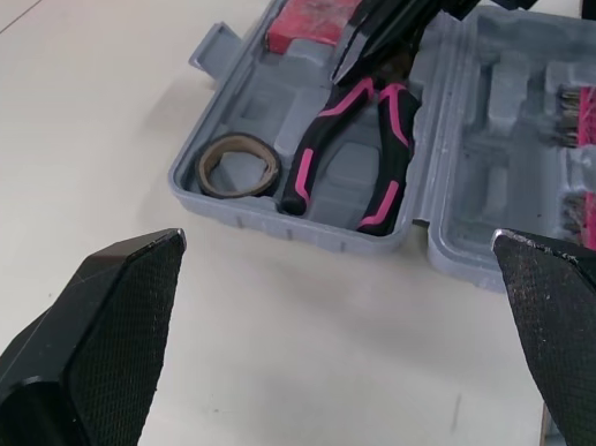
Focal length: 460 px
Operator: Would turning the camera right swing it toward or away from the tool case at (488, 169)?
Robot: Toward.
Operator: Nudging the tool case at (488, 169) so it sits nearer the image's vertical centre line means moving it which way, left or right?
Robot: Left.
